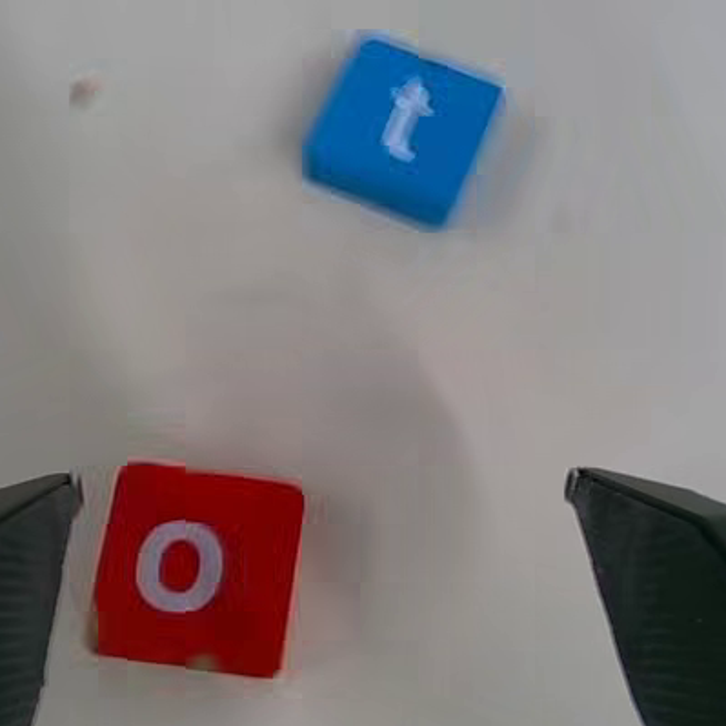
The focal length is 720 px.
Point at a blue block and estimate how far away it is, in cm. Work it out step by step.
Pixel: (401, 128)
Opposite edges: (328, 99), (474, 161)
Apparent size = √((474 − 328)² + (161 − 99)²) = 159 px
Actual size ≈ 3.3 cm
Distance = focal length × actual size ÷ apparent size = 720 × 3.3 ÷ 159 = 14.9 cm
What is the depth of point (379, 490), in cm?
14.6
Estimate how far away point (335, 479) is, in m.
0.147
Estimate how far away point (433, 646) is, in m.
0.135
